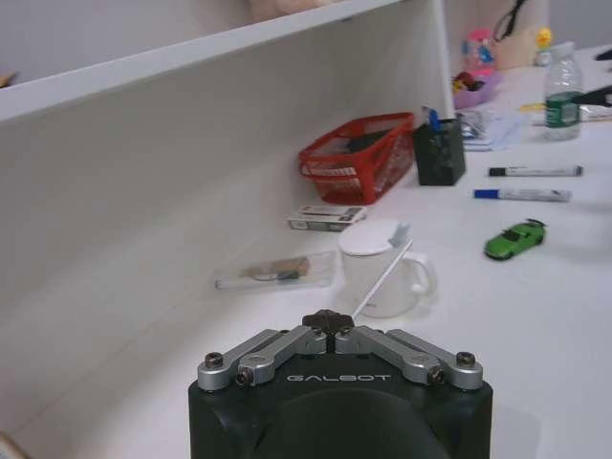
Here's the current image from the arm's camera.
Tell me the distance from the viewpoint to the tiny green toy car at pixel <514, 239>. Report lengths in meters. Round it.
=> Roughly 0.49m
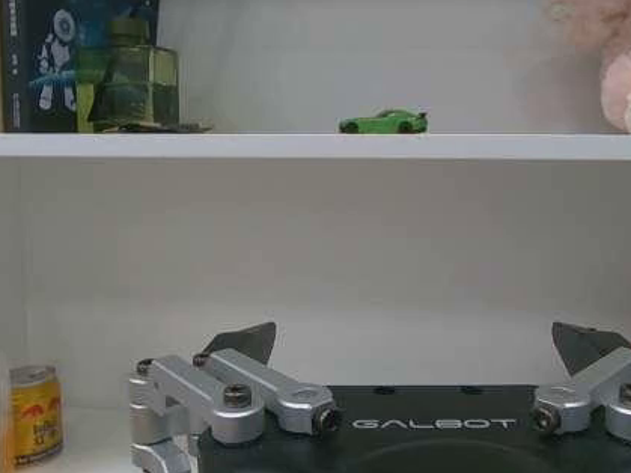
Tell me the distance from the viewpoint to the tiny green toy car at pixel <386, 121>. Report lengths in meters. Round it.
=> Roughly 0.53m
